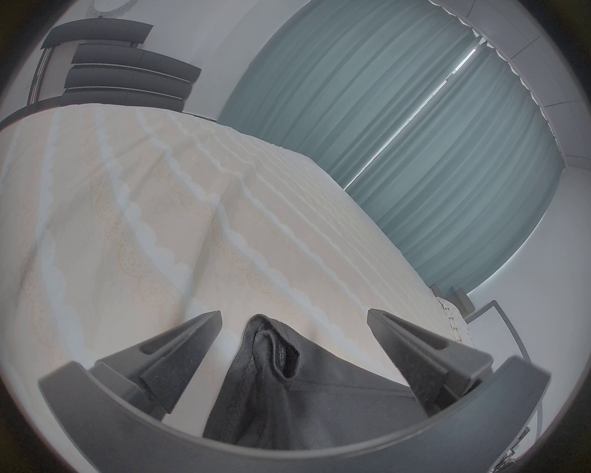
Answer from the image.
[request] the camera and the spot at pixel [386, 369] less than 70 millimeters apart?
A: No
B: Yes
[reply] A: No
[request] Report the depth value at the spot at pixel [234, 277].
A: 123 millimeters
B: 56 millimeters
[reply] A: 123 millimeters
[request] Depth estimate for the spot at pixel [279, 165], please.
A: 633 millimeters
B: 422 millimeters
[reply] B: 422 millimeters
[request] Which object has the greater depth, the spot at pixel [299, 300] or the spot at pixel [419, 247]?
A: the spot at pixel [299, 300]
B: the spot at pixel [419, 247]
[reply] B: the spot at pixel [419, 247]
[request] What's the front-to-back distance from the spot at pixel [240, 139] to the spot at pixel [349, 205], relative to the camera?
A: 339 millimeters
B: 209 millimeters
[reply] A: 339 millimeters
[request] How far from the spot at pixel [240, 139] is the spot at pixel [234, 277]?
A: 1770 millimeters
B: 403 millimeters
C: 3710 millimeters
D: 844 millimeters
[reply] B: 403 millimeters
